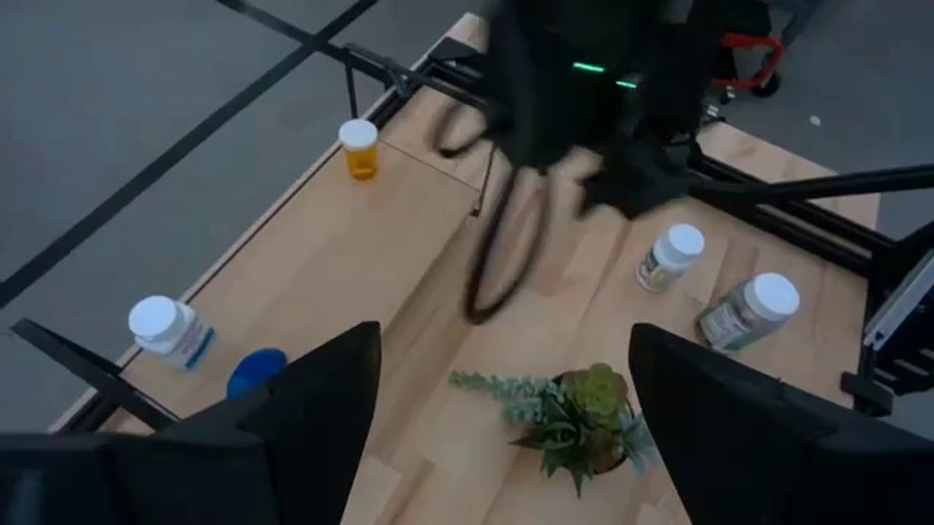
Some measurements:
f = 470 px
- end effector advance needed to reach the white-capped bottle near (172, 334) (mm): 275
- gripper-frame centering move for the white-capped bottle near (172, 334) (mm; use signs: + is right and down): (-276, 144)
